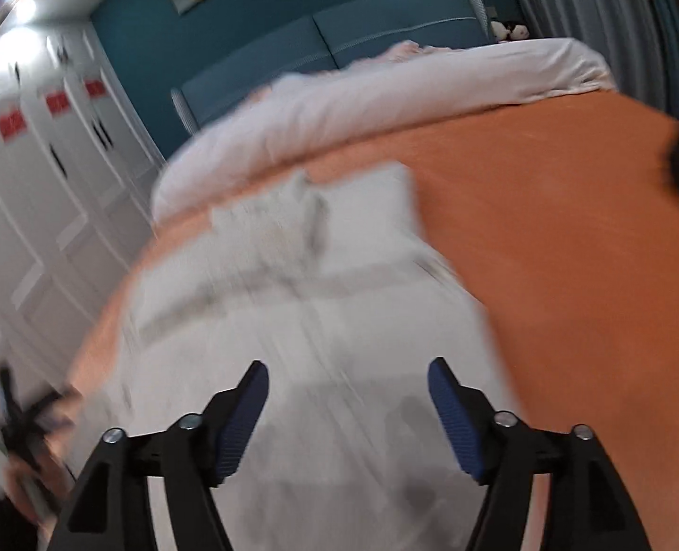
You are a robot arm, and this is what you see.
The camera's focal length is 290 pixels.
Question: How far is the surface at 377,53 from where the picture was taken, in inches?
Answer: Approximately 48.1 inches.

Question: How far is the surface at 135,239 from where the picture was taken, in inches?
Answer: Approximately 58.3 inches.

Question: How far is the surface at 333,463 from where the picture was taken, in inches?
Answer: Approximately 5.3 inches.

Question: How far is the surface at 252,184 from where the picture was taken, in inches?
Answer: Approximately 34.1 inches.

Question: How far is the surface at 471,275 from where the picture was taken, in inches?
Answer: Approximately 9.9 inches.

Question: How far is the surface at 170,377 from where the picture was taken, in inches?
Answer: Approximately 10.0 inches.

